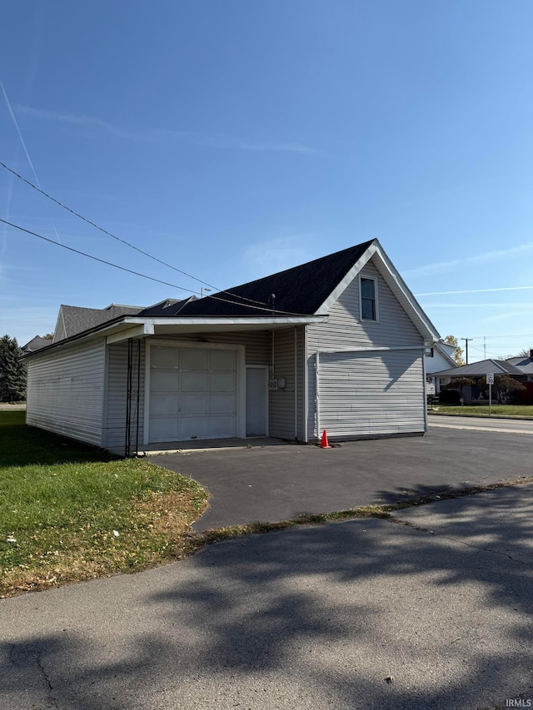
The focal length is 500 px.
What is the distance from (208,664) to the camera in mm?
3084

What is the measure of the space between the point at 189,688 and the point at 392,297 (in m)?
15.2

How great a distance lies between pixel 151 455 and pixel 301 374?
490cm

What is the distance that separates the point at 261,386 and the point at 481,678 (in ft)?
41.6

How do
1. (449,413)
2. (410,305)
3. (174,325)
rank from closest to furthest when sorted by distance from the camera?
(174,325) → (410,305) → (449,413)

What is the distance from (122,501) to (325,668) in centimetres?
460

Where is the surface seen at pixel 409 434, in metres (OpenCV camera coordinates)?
(4.78, 2.67, 16.58)

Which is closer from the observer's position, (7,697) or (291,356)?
(7,697)

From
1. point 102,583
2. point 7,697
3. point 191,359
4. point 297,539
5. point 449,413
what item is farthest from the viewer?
point 449,413

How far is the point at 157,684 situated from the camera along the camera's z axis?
2881 millimetres

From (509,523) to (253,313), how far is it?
12261mm

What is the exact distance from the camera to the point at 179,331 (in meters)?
12.6

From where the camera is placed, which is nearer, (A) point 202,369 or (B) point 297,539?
(B) point 297,539

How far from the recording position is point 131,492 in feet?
24.5

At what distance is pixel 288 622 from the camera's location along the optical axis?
143 inches

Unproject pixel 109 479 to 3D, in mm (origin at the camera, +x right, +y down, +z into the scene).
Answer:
(-2603, 2072, 8219)

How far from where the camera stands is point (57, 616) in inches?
149

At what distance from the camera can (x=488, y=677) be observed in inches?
115

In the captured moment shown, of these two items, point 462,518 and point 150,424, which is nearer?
point 462,518

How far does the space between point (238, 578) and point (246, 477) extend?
4.52 metres

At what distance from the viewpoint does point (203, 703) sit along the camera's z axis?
8.89 feet

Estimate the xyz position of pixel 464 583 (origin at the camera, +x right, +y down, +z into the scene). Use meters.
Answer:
(1.74, 2.02, 4.36)

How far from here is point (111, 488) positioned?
25.1 ft
